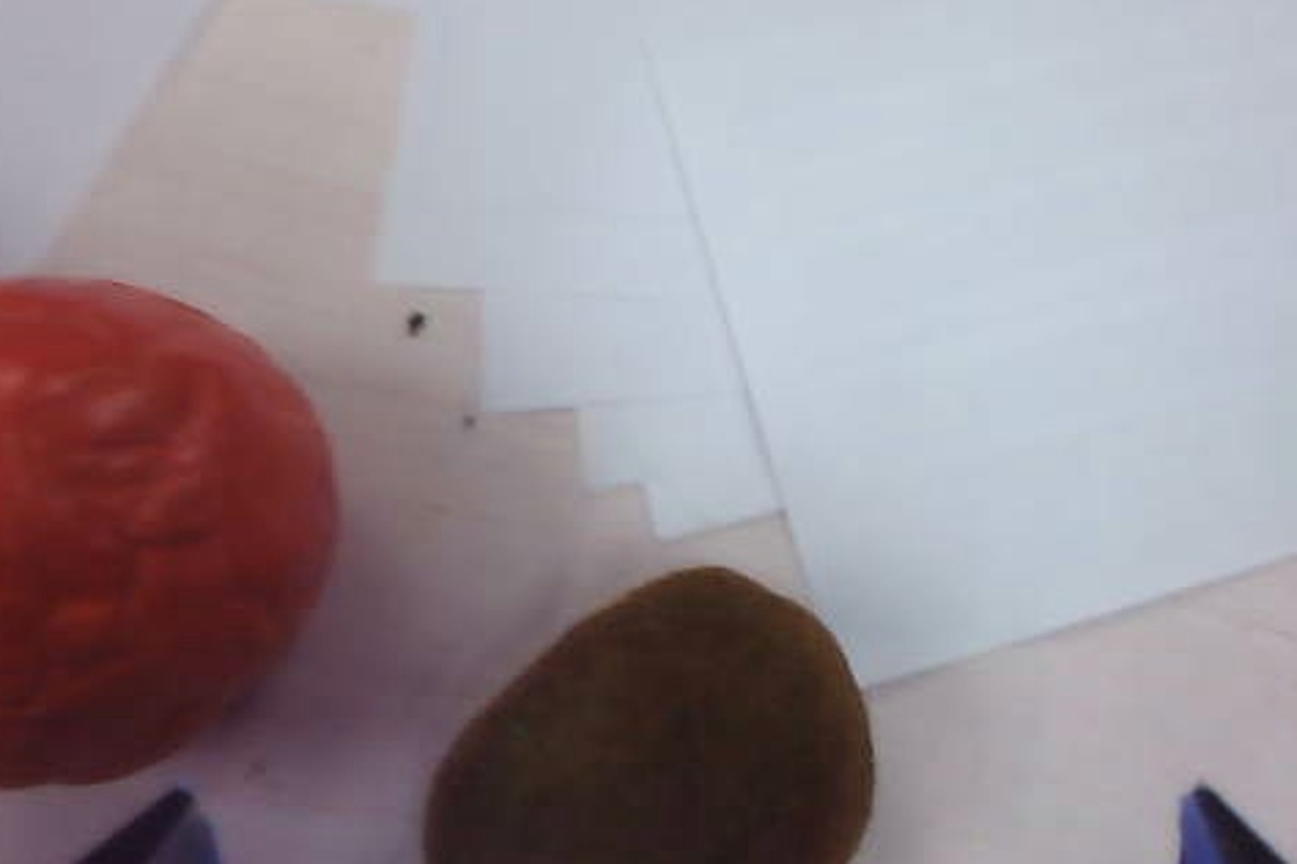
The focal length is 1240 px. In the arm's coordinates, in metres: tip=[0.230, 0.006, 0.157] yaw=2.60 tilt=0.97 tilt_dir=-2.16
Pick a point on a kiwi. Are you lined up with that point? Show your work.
Kiwi: pixel (651, 777)
Spot straight below the gripper: (699, 833)
Gap right in the image ~ -0.007 m
Gap up in the image ~ 0.008 m
Image right, in the arm's axes = (cos(yaw), sin(yaw)) = (cos(2.60), sin(2.60)) = (-0.857, 0.516)
Image up, in the arm's axes = (-sin(yaw), cos(yaw)) = (-0.516, -0.857)
Move = gap right * image right + gap up * image up = -0.007 * (-0.857, 0.516) + 0.008 * (-0.516, -0.857) = (0.002, -0.010) m
New position = tip + move = (0.230, 0.006) + (0.002, -0.010) = (0.232, -0.004) m
Distance to move = sqrt(0.002**2 + (-0.010)**2) = 0.010 m
Lined up (within 0.02 m)? 0.010 < 0.02, so yes
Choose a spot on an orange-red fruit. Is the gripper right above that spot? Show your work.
Orange-red fruit: pixel (108, 530)
Spot straight below the gripper: (699, 833)
Gap right in the image ~ -0.079 m
Gap up in the image ~ 0.034 m
Image right, in the arm's axes = (cos(yaw), sin(yaw)) = (cos(2.60), sin(2.60)) = (-0.857, 0.516)
Image up, in the arm's axes = (-sin(yaw), cos(yaw)) = (-0.516, -0.857)
Move = gap right * image right + gap up * image up = -0.079 * (-0.857, 0.516) + 0.034 * (-0.516, -0.857) = (0.050, -0.070) m
New position = tip + move = (0.230, 0.006) + (0.050, -0.070) = (0.280, -0.064) m
Distance to move = sqrt(0.050**2 + (-0.070)**2) = 0.086 m
Lined up (within 0.02 m)? 0.086 >= 0.02, so no
